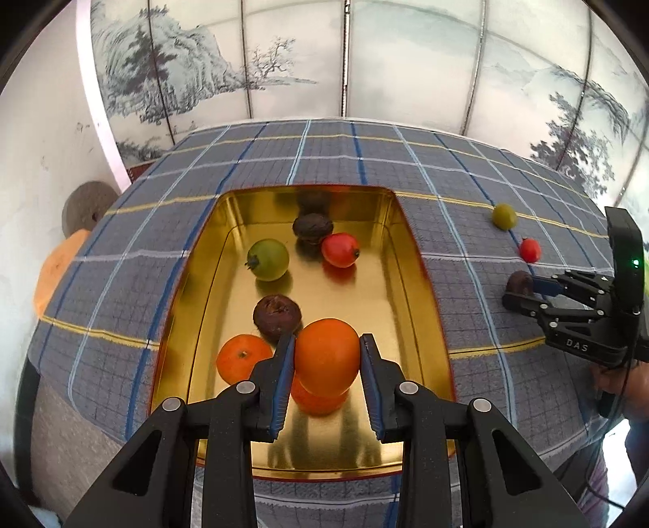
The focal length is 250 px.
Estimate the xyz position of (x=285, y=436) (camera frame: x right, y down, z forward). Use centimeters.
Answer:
(-2.6, 10.6, 14.0)

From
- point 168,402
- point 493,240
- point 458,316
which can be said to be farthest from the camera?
point 493,240

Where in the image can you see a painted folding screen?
(405, 61)

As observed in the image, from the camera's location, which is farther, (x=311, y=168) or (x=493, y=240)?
(x=311, y=168)

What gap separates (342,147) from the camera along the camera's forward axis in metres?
0.402

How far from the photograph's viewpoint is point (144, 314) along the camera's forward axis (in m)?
0.192

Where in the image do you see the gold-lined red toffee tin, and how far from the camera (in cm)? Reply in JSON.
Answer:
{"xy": [417, 260], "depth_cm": 17.6}

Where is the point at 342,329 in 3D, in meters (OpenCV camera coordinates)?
(0.008, 0.024, 0.110)

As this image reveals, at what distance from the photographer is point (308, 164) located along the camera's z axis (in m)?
0.358

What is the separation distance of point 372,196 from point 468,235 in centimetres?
13.1

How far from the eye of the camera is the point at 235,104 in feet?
3.010

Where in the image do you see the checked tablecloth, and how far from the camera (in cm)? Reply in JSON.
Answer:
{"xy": [324, 154], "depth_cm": 38.1}

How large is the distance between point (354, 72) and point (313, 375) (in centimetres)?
94.8

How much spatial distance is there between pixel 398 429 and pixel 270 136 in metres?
0.522

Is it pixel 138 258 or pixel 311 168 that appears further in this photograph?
pixel 311 168

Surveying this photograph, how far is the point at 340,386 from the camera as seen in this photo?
10.4 cm

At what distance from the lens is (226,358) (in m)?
0.142

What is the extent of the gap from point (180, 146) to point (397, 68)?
74.9cm

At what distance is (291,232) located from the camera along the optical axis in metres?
0.257

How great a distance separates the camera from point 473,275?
22.5 centimetres
